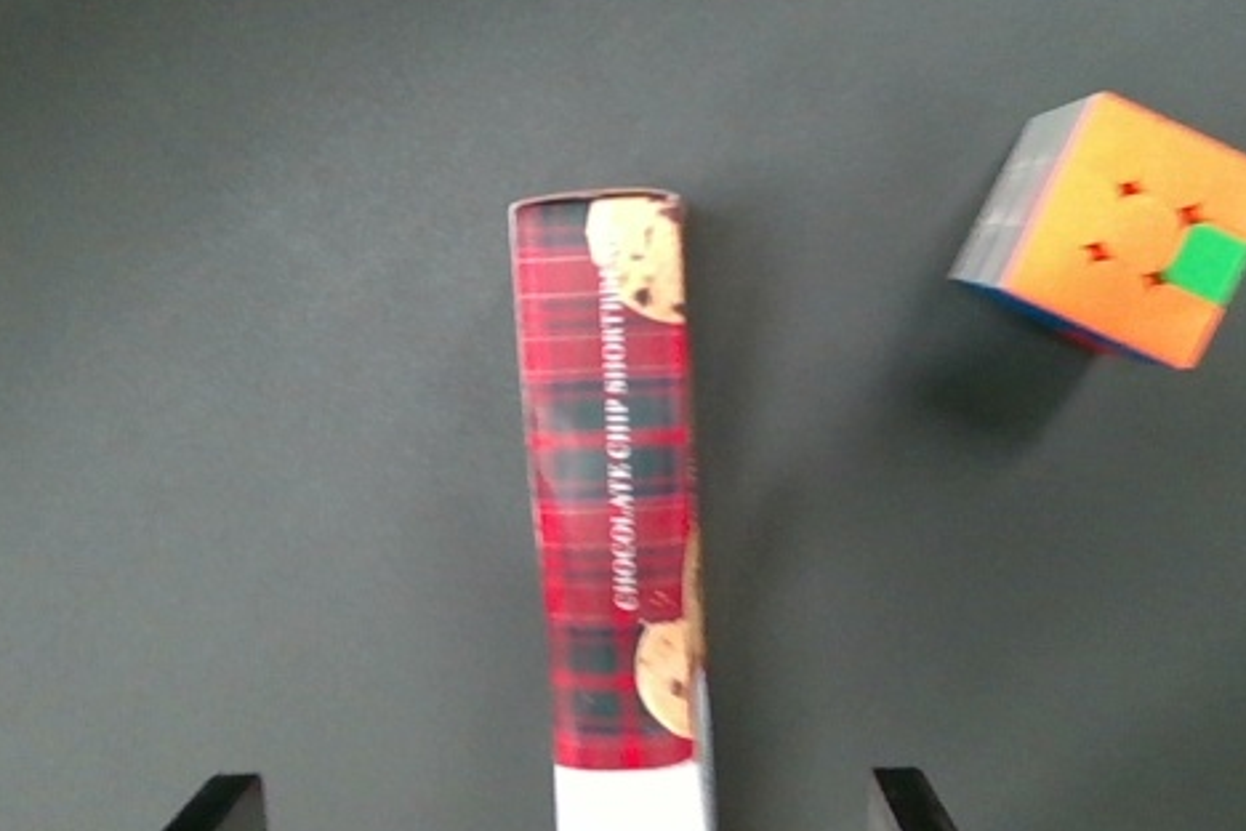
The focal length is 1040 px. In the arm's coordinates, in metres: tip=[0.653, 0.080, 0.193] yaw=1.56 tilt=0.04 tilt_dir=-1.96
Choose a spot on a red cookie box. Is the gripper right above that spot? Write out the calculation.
Red cookie box: pixel (624, 616)
Going straight down, the gripper lands at: (599, 598)
Offset right in the image: about 0.006 m
Offset up in the image: about -0.005 m
Image right, in the arm's axes = (cos(yaw), sin(yaw)) = (cos(1.56), sin(1.56)) = (0.011, 1.000)
Image up, in the arm's axes = (-sin(yaw), cos(yaw)) = (-1.000, 0.011)
Move = offset right * image right + offset up * image up = 0.006 * (0.011, 1.000) + (-0.005) * (-1.000, 0.011) = (0.005, 0.006) m
Target = tip + move = (0.653, 0.080) + (0.005, 0.006) = (0.658, 0.086) m
Length of the move = sqrt(0.005^2 + 0.006^2) = 0.008 m
Lined up (within 0.02 m)? 0.008 < 0.02, so yes
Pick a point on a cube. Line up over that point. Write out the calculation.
Cube: pixel (1119, 230)
Going straight down, the gripper lands at: (599, 598)
Offset right in the image: about 0.136 m
Offset up in the image: about 0.088 m
Image right, in the arm's axes = (cos(yaw), sin(yaw)) = (cos(1.56), sin(1.56)) = (0.011, 1.000)
Image up, in the arm's axes = (-sin(yaw), cos(yaw)) = (-1.000, 0.011)
Move = offset right * image right + offset up * image up = 0.136 * (0.011, 1.000) + 0.088 * (-1.000, 0.011) = (-0.087, 0.137) m
Target = tip + move = (0.653, 0.080) + (-0.087, 0.137) = (0.566, 0.217) m
Length of the move = sqrt((-0.087)^2 + 0.137^2) = 0.162 m
Lined up to begin with (within 0.02 m)? 0.162 >= 0.02, so no
